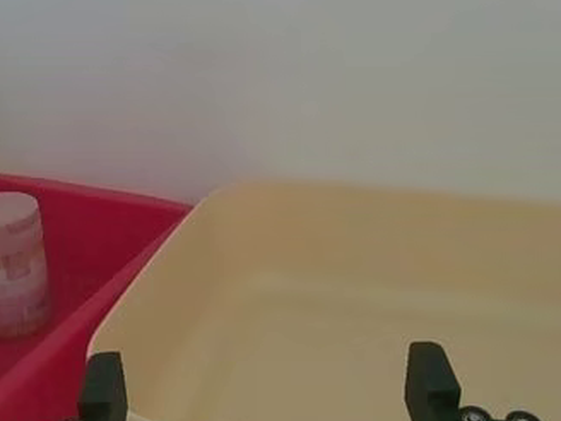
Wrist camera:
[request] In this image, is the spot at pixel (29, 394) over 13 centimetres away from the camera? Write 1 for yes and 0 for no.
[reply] 1
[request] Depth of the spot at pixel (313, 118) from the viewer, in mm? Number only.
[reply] 443
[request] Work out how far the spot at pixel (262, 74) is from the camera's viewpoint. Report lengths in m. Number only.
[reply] 0.439
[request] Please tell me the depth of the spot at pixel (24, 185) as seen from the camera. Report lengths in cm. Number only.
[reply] 46.7
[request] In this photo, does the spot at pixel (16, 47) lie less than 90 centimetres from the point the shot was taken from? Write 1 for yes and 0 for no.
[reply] 1
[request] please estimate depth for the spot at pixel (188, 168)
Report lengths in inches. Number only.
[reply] 19.1
